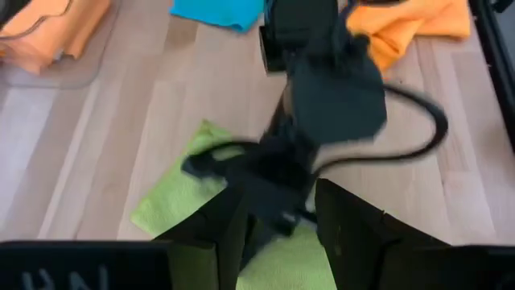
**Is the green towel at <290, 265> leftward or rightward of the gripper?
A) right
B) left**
A) right

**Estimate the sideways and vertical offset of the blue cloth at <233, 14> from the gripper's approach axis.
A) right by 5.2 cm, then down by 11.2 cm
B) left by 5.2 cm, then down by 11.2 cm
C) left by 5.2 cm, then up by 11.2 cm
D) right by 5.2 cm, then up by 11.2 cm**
C) left by 5.2 cm, then up by 11.2 cm

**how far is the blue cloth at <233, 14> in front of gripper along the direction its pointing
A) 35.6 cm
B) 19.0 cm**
A) 35.6 cm

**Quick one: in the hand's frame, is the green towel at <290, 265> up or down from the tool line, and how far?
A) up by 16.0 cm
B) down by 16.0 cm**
B) down by 16.0 cm

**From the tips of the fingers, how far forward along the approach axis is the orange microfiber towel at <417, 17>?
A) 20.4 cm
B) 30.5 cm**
B) 30.5 cm

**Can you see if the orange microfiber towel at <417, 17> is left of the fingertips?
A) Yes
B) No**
B) No

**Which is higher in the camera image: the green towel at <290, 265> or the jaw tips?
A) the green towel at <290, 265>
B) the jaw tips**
B) the jaw tips

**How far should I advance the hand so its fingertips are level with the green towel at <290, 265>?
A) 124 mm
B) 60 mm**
A) 124 mm

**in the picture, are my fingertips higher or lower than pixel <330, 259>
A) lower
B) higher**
B) higher

